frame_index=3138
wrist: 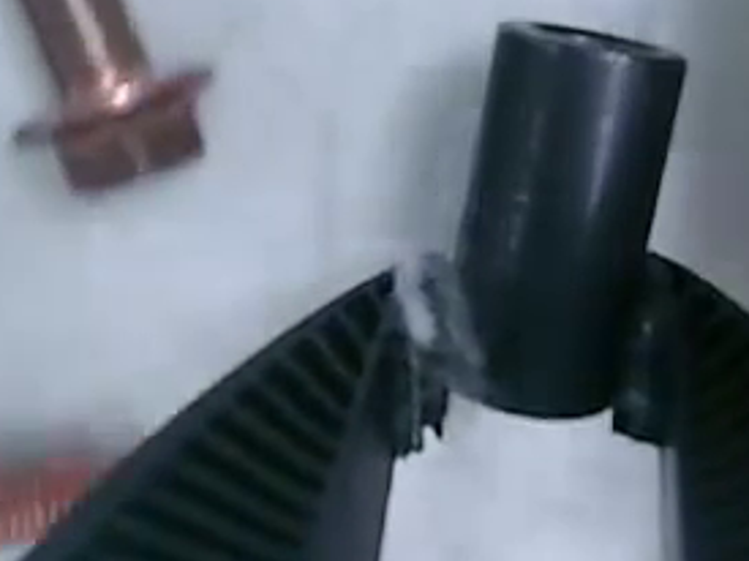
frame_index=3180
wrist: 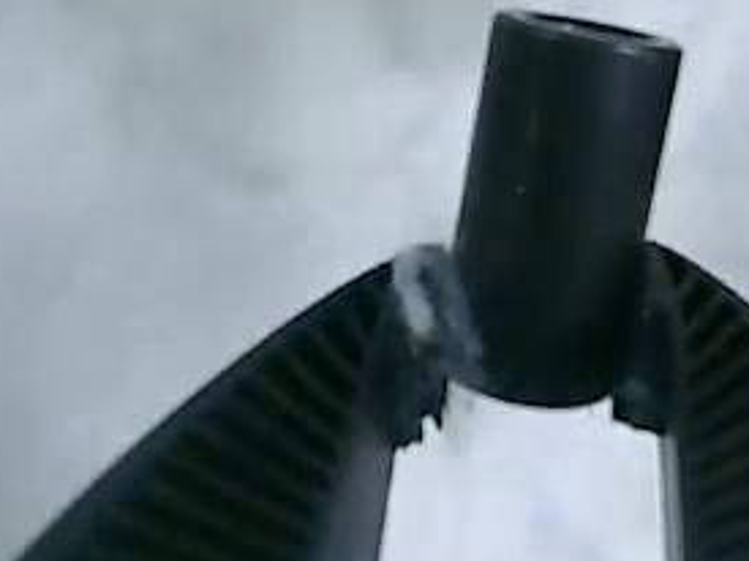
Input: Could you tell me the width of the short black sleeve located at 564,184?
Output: about 1.8 centimetres
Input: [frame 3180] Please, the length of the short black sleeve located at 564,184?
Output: about 3.8 centimetres
